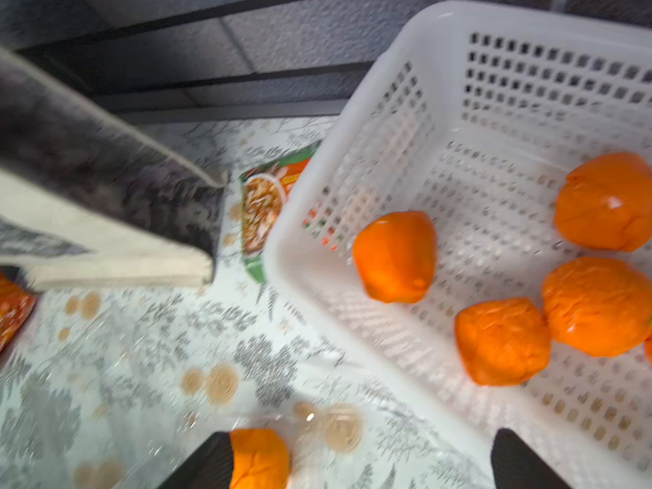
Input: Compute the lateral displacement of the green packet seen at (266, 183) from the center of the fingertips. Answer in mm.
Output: left by 113 mm
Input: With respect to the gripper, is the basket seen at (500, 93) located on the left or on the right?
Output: right
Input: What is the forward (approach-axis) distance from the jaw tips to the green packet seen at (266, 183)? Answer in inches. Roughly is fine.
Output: 13 in
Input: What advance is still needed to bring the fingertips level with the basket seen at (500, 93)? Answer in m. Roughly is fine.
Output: 0.26 m
